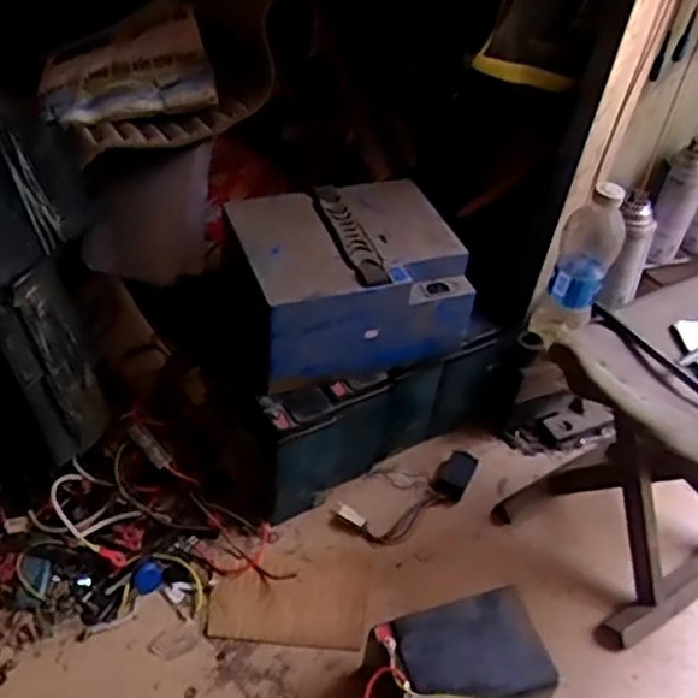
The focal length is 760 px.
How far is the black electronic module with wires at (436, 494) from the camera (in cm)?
91.4
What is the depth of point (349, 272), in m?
0.779
